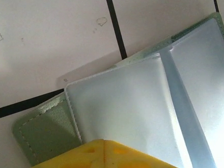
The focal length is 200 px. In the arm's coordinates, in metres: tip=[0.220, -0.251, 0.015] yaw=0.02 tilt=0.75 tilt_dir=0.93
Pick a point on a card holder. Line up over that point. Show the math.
Card holder: pixel (140, 102)
Spot straight below the gripper: (94, 147)
Gap right in the picture: about 0.022 m
Gap up in the picture: about 0.023 m
Picture right, in the arm's axes = (cos(yaw), sin(yaw)) = (cos(0.02), sin(0.02)) = (1.000, 0.020)
Picture up, in the arm's axes = (-sin(yaw), cos(yaw)) = (-0.020, 1.000)
Move = gap right * picture right + gap up * picture up = 0.022 * (1.000, 0.020) + 0.023 * (-0.020, 1.000) = (0.022, 0.023) m
Target = tip + move = (0.220, -0.251) + (0.022, 0.023) = (0.242, -0.228) m
Distance to move = sqrt(0.022^2 + 0.023^2) = 0.032 m
Lined up already (within 0.02 m)? 0.032 >= 0.02, so no
